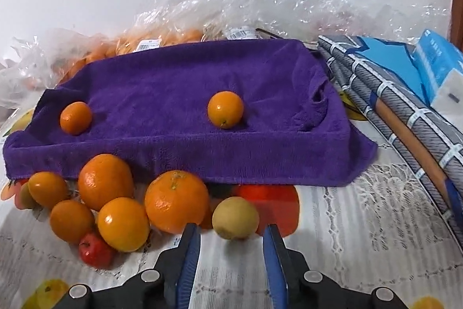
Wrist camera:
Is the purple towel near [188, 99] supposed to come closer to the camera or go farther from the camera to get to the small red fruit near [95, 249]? closer
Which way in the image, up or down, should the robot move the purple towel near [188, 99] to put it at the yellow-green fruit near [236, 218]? down
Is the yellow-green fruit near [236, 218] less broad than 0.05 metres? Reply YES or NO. YES
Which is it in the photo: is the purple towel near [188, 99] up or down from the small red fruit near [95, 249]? up
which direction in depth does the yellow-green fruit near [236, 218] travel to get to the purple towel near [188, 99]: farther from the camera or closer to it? farther
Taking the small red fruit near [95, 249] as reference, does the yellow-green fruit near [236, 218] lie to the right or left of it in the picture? right
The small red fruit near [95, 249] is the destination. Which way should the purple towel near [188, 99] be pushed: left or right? left
